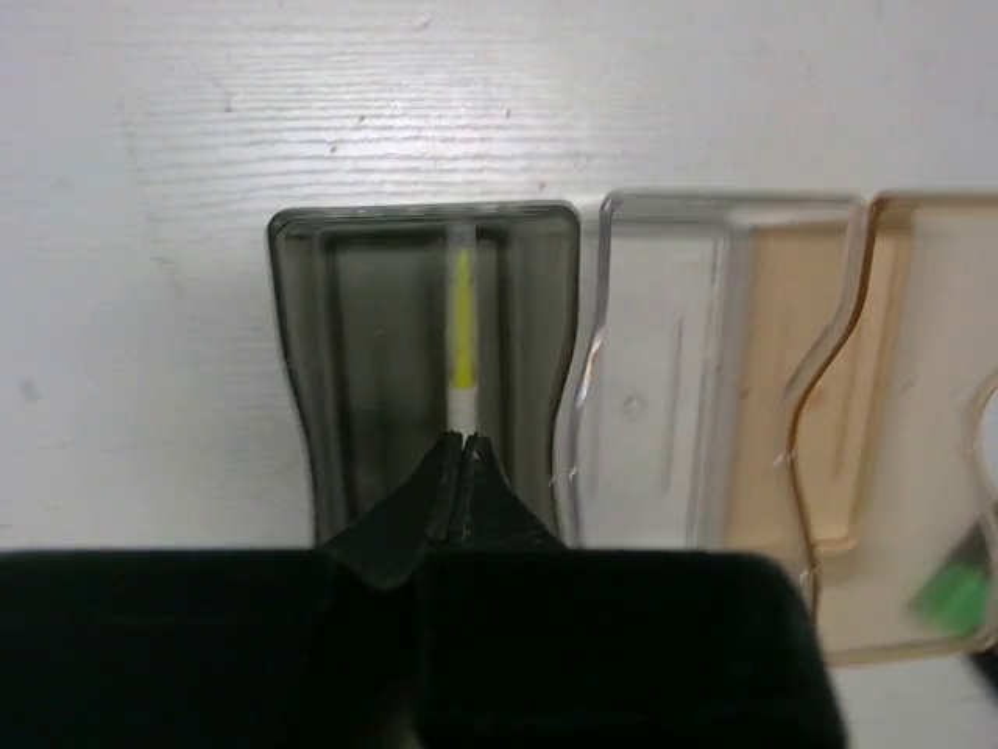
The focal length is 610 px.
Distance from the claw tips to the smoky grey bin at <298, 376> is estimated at 3.9 in.
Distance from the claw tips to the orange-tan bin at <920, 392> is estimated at 9.1 in.
